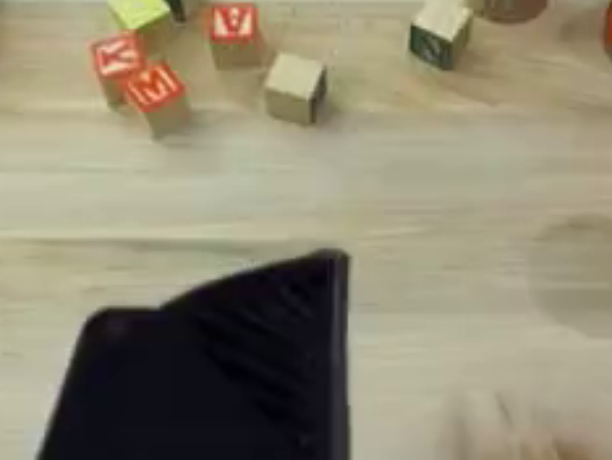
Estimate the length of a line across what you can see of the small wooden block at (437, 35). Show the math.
Real size: about 4.1 cm
Opposite edges: (425, 61), (454, 3)
Size in pixels = sqrt((454 - 425)^2 + (61 - 3)^2) = 65 px
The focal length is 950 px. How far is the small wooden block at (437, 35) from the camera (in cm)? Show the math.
Depth = focal length * real size / size in pixels = 950 * 4.1 / 65 = 59.9 cm
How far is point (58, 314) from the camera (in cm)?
54.0
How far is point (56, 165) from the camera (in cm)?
58.8
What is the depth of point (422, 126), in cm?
60.2
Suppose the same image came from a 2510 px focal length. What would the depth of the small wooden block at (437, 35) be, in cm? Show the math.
Depth = focal length * real size / size in pixels = 2510 * 4.1 / 65 = 158.3 cm
